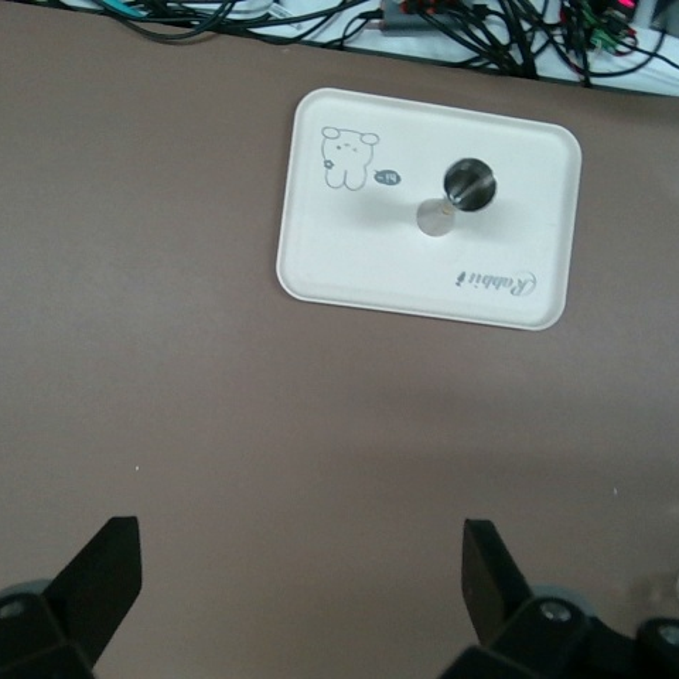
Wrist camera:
With the gripper as reference, the tray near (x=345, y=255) sits to the right.
Along the tool axis, the tray sits beyond the tool tip by 421 mm.
